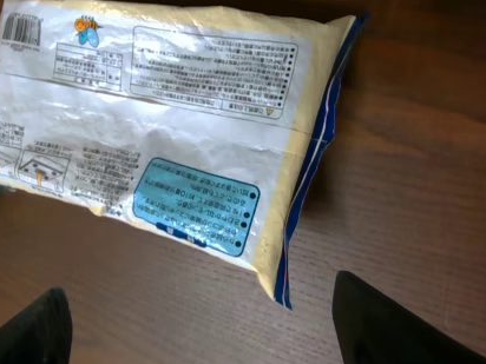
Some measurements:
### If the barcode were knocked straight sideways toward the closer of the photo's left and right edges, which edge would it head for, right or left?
left

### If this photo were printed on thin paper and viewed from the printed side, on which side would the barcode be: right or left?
left

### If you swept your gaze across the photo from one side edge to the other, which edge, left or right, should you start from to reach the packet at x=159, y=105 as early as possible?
left

